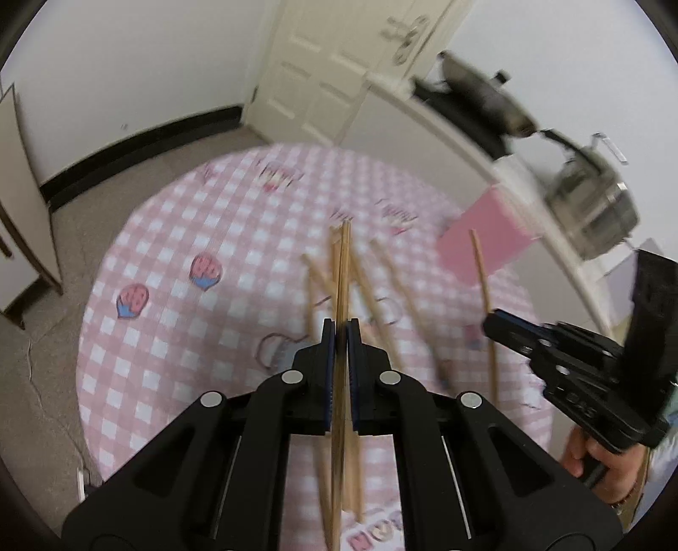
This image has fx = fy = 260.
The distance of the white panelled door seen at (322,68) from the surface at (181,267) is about 1.236 m.
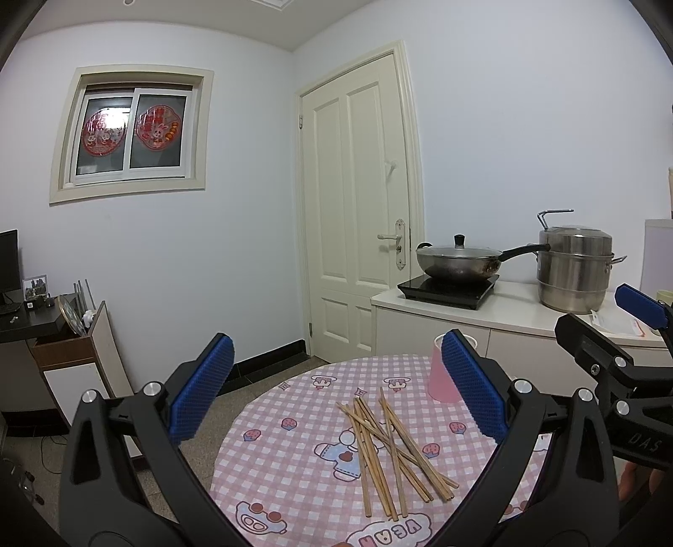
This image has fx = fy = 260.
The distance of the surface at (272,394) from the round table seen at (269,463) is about 0.177 m.
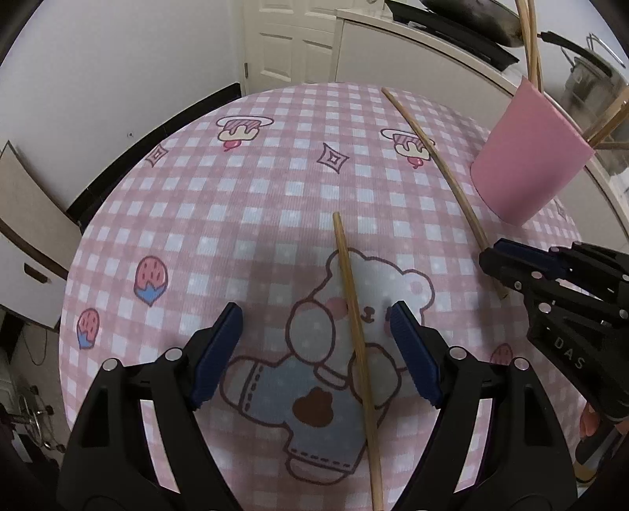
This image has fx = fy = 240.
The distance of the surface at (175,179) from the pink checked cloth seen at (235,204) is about 0.060 m.
